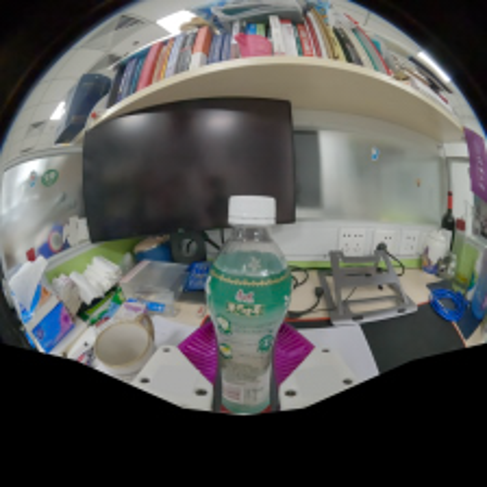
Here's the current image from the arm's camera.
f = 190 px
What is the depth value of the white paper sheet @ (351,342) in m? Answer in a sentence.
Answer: The white paper sheet @ (351,342) appears at a camera distance of 0.249 metres.
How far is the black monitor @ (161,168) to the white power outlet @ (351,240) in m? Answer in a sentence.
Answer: The 3D distance between the black monitor @ (161,168) and the white power outlet @ (351,240) comes to 0.521 metres.
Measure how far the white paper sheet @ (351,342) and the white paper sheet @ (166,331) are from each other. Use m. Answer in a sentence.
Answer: A string stretched from the white paper sheet @ (351,342) to the white paper sheet @ (166,331) would measure 0.333 metres.
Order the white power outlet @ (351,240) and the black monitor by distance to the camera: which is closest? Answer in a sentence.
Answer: Comparing the white power outlet @ (351,240) and the black monitor, the smaller distance from the camera belongs to the black monitor.
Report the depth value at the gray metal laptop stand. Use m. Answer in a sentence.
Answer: Seen from the camera, the gray metal laptop stand lies at a depth of 0.460 metres.
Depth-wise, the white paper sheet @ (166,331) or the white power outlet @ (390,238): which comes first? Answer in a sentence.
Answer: Of the white paper sheet @ (166,331) and the white power outlet @ (390,238), nearest the camera position is the white paper sheet.
